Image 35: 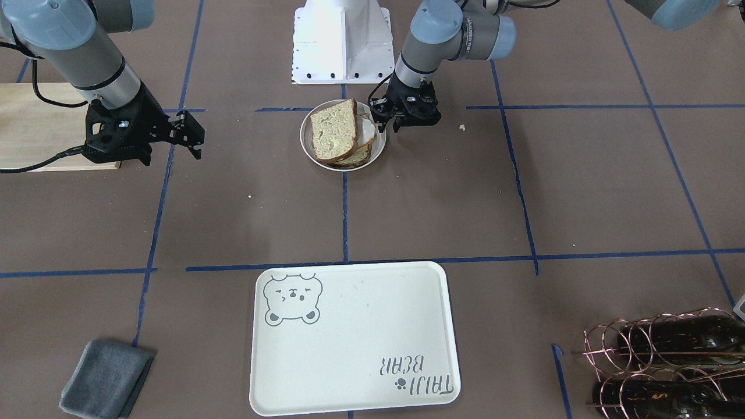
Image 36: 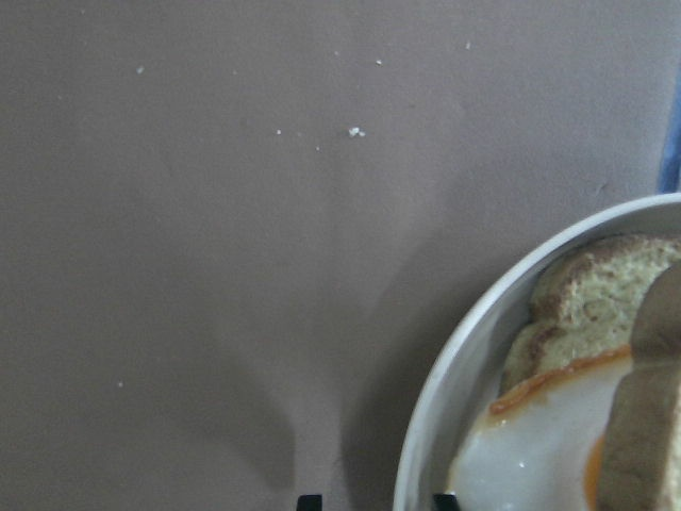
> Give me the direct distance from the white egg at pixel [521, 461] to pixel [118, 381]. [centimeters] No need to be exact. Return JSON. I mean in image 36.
{"value_cm": 13}
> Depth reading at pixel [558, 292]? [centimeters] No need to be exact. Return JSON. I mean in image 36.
{"value_cm": 15}
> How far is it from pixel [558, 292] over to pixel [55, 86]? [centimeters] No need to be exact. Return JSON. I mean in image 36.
{"value_cm": 16}
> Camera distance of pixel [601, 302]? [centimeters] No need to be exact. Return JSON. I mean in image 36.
{"value_cm": 14}
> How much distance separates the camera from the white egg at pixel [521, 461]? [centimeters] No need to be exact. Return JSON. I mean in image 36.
{"value_cm": 15}
